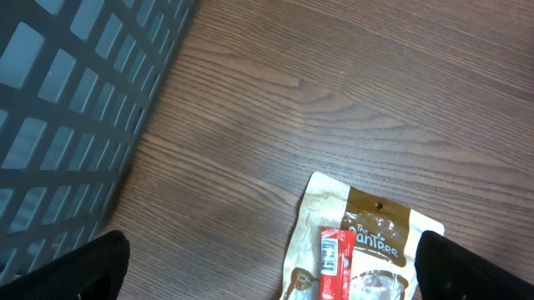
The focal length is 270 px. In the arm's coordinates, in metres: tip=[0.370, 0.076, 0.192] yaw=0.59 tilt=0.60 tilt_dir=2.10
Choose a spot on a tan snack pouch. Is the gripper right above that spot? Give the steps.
Tan snack pouch: at (388, 225)
Spot straight below the gripper: (259, 208)
Error right in the image ≈ 0.133 m
Error up in the image ≈ -0.016 m
Image right, in the arm's axes = (cos(yaw), sin(yaw)) = (cos(0.59), sin(0.59)) = (0.831, 0.556)
Image up, in the arm's axes = (-sin(yaw), cos(yaw)) = (-0.556, 0.831)
Move = error right × image right + error up × image up = 0.133 × (0.831, 0.556) + (-0.016) × (-0.556, 0.831) = (0.119, 0.061) m
Target = tip + move = (0.370, 0.076) + (0.119, 0.061) = (0.489, 0.137) m
Length of the move = √(0.119² + 0.061²) = 0.134 m
Lined up (within 0.02 m)? 0.134 ≥ 0.02, so no
